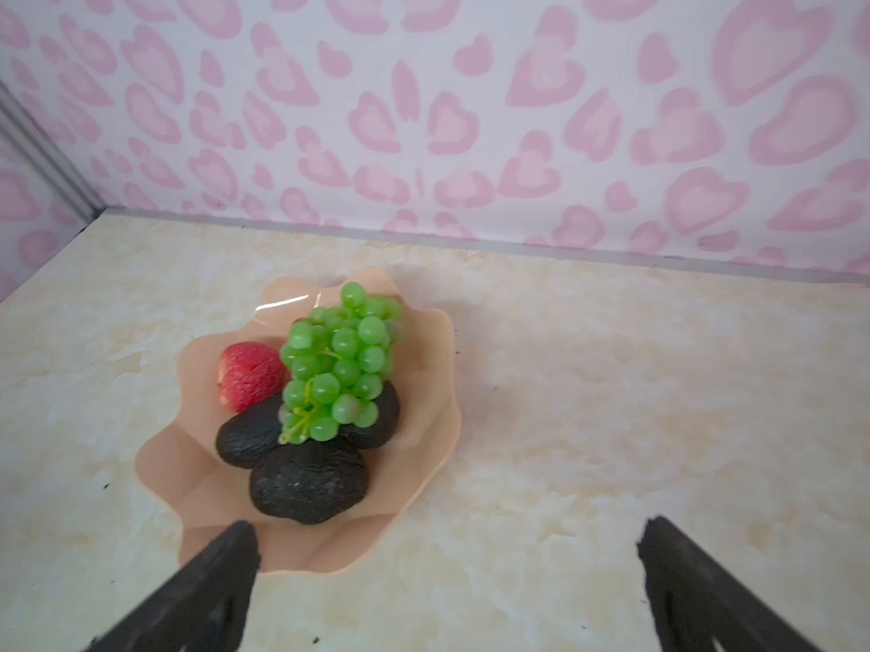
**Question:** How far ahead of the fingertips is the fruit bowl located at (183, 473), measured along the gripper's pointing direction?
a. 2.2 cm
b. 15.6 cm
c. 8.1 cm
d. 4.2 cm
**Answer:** b

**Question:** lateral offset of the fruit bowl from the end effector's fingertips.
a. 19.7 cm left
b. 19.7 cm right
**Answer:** a

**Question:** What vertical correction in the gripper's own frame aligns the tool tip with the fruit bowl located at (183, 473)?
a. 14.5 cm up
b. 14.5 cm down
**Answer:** b

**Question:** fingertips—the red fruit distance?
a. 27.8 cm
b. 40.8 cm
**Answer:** a

